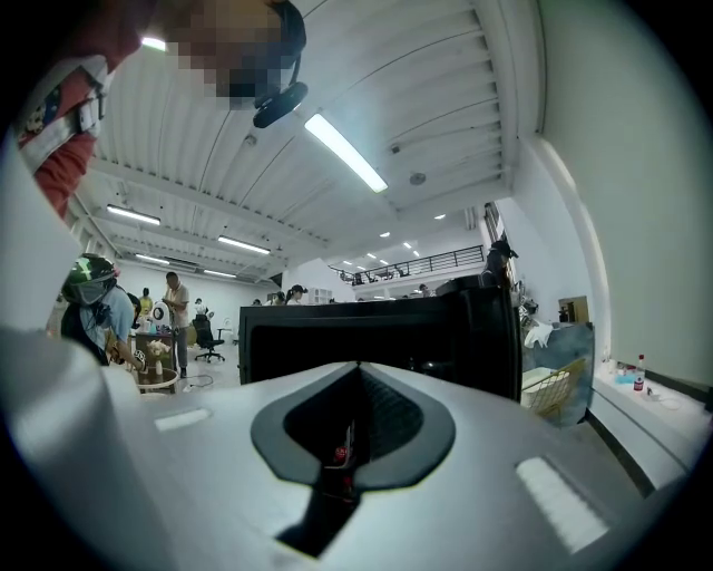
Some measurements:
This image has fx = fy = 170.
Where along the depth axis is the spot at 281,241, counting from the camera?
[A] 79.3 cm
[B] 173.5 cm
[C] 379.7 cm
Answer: [C]
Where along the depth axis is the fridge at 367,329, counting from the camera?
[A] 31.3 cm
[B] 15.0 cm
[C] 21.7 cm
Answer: [C]
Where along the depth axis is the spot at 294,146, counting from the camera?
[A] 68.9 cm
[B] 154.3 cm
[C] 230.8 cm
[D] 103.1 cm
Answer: [B]
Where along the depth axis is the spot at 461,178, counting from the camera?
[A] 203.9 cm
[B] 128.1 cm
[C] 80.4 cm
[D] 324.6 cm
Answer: [A]
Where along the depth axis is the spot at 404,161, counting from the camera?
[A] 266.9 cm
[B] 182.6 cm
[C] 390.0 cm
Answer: [B]
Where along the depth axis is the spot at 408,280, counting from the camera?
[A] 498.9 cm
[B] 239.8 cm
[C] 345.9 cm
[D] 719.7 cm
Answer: [A]
